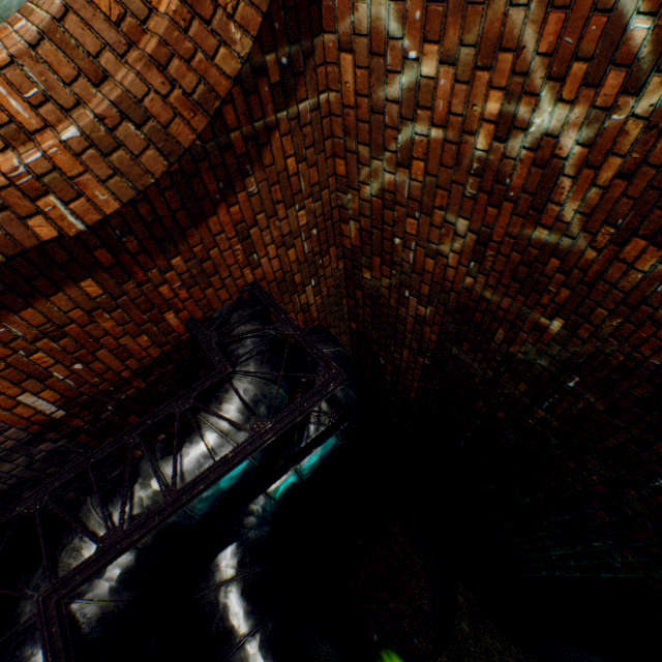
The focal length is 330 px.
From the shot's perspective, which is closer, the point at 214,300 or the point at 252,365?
the point at 252,365

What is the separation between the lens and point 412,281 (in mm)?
3162

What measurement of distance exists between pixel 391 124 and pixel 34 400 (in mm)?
3197

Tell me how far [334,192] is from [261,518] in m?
3.01

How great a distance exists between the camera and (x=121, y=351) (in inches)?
103

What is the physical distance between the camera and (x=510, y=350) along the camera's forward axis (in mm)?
2793

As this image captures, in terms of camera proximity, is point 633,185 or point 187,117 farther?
point 187,117

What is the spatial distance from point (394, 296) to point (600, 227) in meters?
1.91

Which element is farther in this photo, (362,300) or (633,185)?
(362,300)

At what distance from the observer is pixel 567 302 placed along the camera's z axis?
2141mm

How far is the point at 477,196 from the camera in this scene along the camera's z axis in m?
2.17

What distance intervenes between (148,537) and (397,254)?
2830 millimetres

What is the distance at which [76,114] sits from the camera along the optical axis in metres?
1.65

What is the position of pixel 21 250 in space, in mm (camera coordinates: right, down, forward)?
(-1639, -424, 1751)

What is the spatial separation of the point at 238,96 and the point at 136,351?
6.60 ft

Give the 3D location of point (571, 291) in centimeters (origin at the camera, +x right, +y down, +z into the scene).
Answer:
(151, -25, 207)

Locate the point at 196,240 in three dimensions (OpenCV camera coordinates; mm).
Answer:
(-993, -666, 2436)

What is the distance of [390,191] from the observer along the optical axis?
2613 millimetres

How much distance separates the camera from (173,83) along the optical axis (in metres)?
1.70

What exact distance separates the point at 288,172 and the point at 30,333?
207cm

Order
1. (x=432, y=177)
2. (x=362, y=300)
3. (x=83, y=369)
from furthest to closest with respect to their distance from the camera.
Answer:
(x=362, y=300), (x=83, y=369), (x=432, y=177)

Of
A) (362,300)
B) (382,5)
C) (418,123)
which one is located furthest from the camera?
(362,300)

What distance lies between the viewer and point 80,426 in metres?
2.80
